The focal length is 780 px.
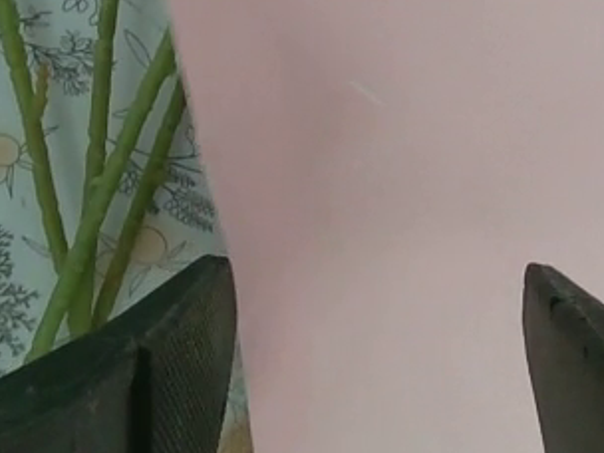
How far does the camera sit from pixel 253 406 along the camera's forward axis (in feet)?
0.745

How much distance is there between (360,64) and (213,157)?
54 mm

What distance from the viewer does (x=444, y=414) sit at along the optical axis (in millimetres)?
236

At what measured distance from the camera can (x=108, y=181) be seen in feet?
0.728

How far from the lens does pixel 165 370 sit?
0.106 metres

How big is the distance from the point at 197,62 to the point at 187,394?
137mm

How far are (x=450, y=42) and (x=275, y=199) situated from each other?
0.077m

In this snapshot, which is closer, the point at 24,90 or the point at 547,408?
the point at 547,408

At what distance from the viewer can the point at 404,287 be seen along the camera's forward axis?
0.778 feet

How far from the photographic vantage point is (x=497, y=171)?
24.5 cm

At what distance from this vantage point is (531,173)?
0.811 ft

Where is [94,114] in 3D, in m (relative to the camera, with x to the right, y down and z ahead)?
(-0.059, -0.032, 0.226)

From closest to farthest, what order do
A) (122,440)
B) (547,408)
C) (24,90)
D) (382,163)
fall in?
1. (122,440)
2. (547,408)
3. (24,90)
4. (382,163)

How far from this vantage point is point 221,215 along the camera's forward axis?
0.230 m

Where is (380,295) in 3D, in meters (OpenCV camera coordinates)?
(0.024, 0.021, 0.236)

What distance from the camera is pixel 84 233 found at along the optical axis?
0.718ft

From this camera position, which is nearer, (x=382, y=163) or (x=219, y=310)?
(x=219, y=310)

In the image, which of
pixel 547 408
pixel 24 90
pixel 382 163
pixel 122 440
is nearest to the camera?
pixel 122 440

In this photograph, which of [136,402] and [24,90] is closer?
[136,402]

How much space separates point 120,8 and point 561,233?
0.504ft

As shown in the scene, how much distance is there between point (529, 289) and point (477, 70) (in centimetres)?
12.7

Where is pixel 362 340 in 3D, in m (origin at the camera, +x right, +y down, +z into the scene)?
(0.018, 0.034, 0.234)
